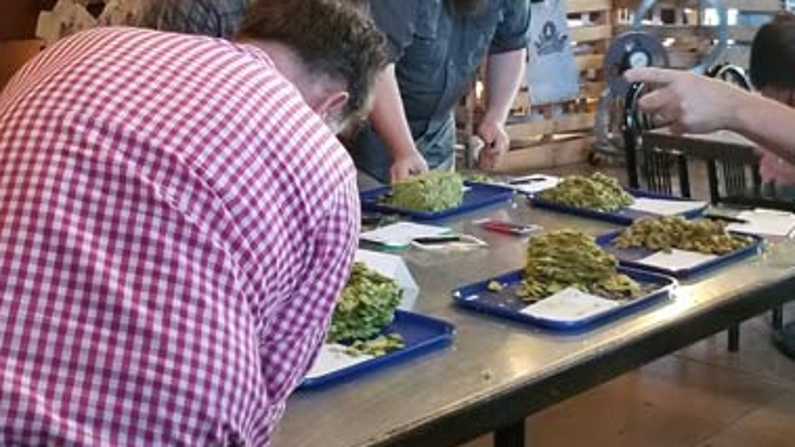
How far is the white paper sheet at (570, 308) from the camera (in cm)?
262.3
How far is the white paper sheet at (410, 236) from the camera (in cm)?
325.8
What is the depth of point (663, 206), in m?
3.553
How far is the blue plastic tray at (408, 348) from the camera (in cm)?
242.0
